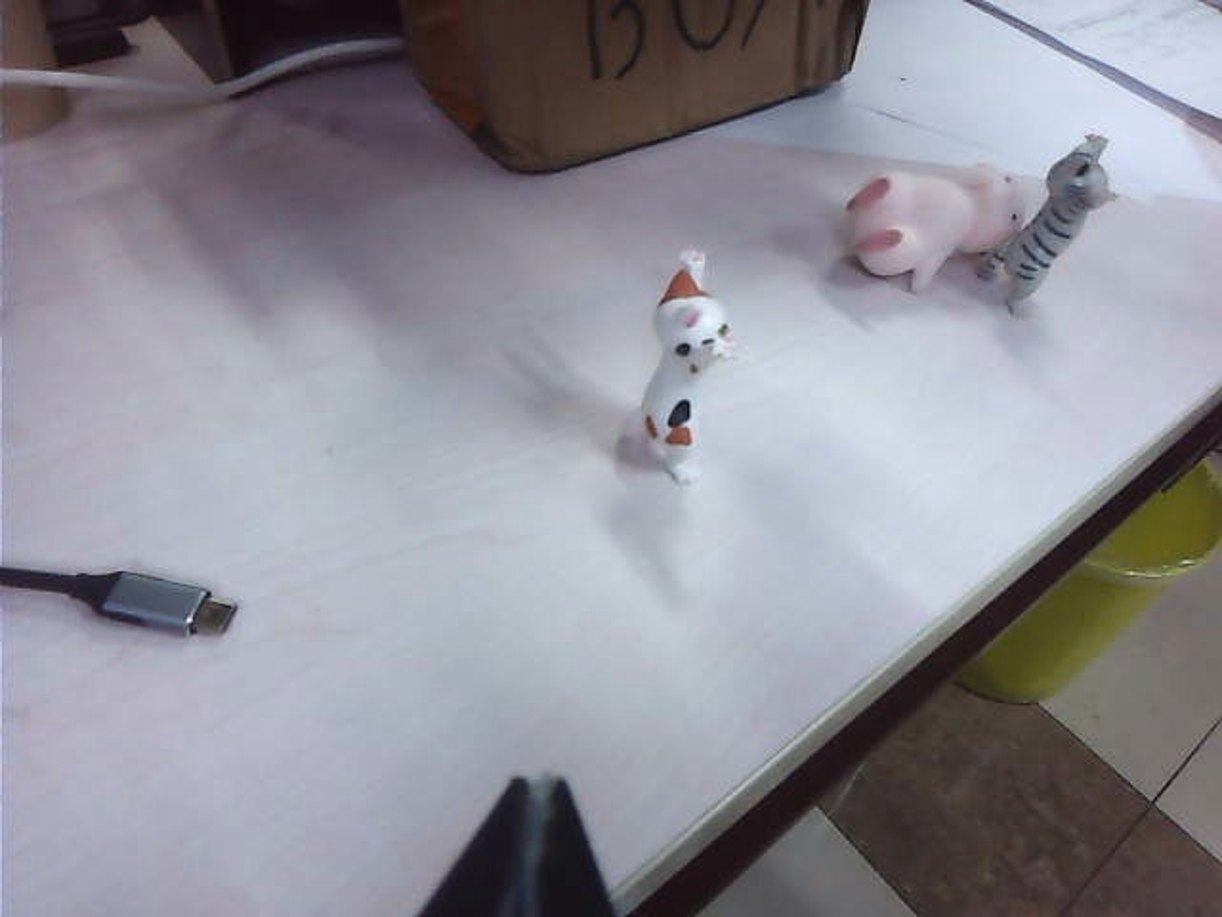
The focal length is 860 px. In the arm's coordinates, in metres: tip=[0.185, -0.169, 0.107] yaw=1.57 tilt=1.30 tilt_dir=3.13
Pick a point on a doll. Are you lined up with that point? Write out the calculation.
Doll: pixel (932, 213)
Where the gripper would land if it went straight down: below the picture
Offset right in the picture ≈ 0.114 m
Offset up in the picture ≈ 0.233 m
Picture right, in the arm's axes = (cos(yaw), sin(yaw)) = (cos(1.57), sin(1.57)) = (0.001, 1.000)
Picture up, in the arm's axes = (-sin(yaw), cos(yaw)) = (-1.000, 0.001)
Move = offset right × picture right + offset up × picture up = 0.114 × (0.001, 1.000) + 0.233 × (-1.000, 0.001) = (-0.233, 0.114) m
Goal = tip + move = (0.185, -0.169) + (-0.233, 0.114) = (-0.048, -0.055) m
Distance to move = √((-0.233)² + 0.114²) = 0.259 m
Lined up (within 0.02 m)? 0.259 ≥ 0.02, so no
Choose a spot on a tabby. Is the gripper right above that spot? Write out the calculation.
Tabby: pixel (1054, 201)
Where the gripper would land if it went straight down: below the picture
Offset right in the picture ≈ 0.143 m
Offset up in the picture ≈ 0.212 m
Picture right, in the arm's axes = (cos(yaw), sin(yaw)) = (cos(1.57), sin(1.57)) = (0.001, 1.000)
Picture up, in the arm's axes = (-sin(yaw), cos(yaw)) = (-1.000, 0.001)
Move = offset right × picture right + offset up × picture up = 0.143 × (0.001, 1.000) + 0.212 × (-1.000, 0.001) = (-0.212, 0.143) m
Goal = tip + move = (0.185, -0.169) + (-0.212, 0.143) = (-0.027, -0.026) m
Distance to move = √((-0.212)² + 0.143²) = 0.256 m
Lined up (within 0.02 m)? 0.256 ≥ 0.02, so no
